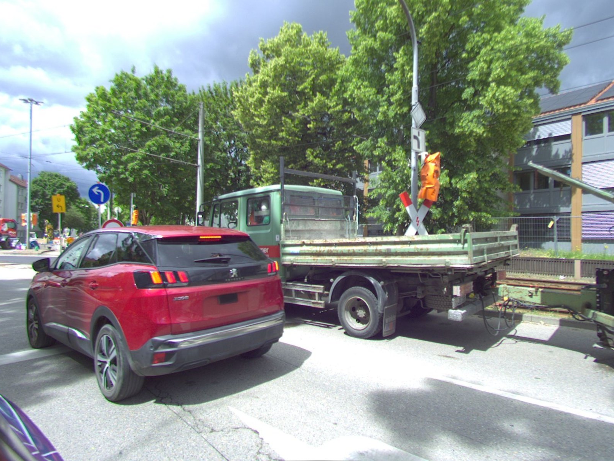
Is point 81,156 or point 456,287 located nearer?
point 456,287

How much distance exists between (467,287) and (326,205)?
3.24m

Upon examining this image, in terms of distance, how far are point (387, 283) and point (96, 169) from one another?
92.0 feet

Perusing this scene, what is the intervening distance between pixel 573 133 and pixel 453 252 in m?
21.0

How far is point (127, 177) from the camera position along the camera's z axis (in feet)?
90.6

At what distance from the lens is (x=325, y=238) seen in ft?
24.0

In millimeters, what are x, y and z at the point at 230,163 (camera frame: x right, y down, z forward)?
(-6582, -5668, 33577)

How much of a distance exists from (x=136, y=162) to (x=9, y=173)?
69.1 metres

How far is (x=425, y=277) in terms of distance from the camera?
16.6ft

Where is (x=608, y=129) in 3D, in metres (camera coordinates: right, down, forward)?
(15.60, -5.07, 19.16)

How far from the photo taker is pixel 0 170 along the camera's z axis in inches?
2927

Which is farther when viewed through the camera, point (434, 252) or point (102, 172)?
point (102, 172)

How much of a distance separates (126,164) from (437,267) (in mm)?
33794

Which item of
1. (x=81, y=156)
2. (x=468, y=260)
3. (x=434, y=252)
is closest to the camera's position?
(x=468, y=260)

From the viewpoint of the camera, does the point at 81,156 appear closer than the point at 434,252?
No

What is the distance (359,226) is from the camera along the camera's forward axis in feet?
26.2

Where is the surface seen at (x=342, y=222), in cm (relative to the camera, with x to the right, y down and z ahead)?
(73, -16, 766)

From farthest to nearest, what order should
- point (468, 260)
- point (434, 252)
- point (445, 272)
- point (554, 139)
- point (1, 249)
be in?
point (1, 249) > point (554, 139) > point (445, 272) > point (434, 252) > point (468, 260)

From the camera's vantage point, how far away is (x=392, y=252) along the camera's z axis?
495 centimetres

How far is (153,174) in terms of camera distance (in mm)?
28531

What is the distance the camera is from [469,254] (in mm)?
4318

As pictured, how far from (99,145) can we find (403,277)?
27.7 metres

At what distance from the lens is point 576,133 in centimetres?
2008
